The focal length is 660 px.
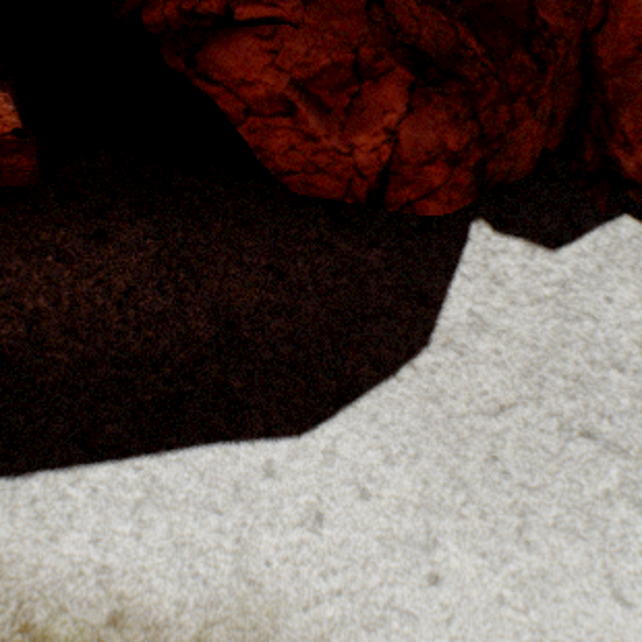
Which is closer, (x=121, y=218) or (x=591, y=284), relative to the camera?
(x=121, y=218)

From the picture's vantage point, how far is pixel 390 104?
34.6 ft

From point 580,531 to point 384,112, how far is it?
6593 mm

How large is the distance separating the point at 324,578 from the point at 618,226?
883 cm

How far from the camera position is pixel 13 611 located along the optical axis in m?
6.92

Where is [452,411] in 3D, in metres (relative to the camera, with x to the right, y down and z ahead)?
(1.81, 1.17, 9.85)

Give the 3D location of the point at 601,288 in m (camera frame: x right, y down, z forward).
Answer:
(4.79, -0.66, 11.95)

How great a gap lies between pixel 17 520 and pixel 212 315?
3.46 meters

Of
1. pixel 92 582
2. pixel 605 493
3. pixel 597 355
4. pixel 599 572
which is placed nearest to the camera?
pixel 92 582

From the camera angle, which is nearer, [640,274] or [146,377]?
[146,377]

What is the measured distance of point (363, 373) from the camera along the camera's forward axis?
9671mm

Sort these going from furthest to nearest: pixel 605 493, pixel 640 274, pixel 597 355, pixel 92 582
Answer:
pixel 640 274, pixel 597 355, pixel 605 493, pixel 92 582

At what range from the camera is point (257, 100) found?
10155 millimetres

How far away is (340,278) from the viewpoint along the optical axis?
1021cm

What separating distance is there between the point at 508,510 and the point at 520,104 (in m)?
6.59

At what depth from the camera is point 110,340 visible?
8.78 metres

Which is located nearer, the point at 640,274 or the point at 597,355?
the point at 597,355

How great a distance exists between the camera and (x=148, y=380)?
875 centimetres

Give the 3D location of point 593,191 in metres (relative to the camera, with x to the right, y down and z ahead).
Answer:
(5.15, -2.57, 12.91)

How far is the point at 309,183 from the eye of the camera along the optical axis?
10.4m

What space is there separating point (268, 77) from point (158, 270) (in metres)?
3.58

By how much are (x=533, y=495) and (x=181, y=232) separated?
6029mm

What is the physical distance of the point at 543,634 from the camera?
28.1 feet
